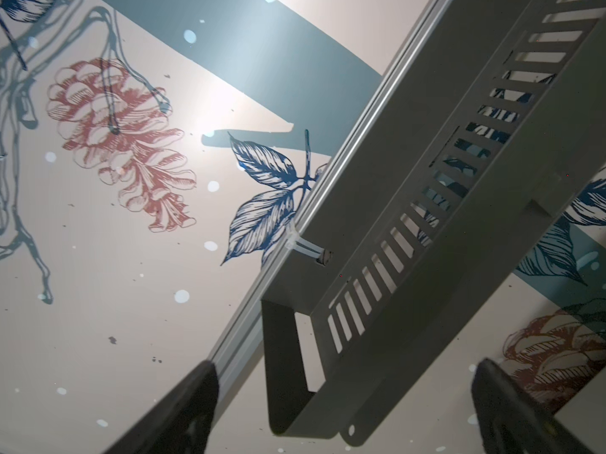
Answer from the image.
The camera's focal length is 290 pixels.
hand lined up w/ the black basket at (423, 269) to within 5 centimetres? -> yes
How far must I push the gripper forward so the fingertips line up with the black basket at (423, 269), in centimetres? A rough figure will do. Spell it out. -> five centimetres
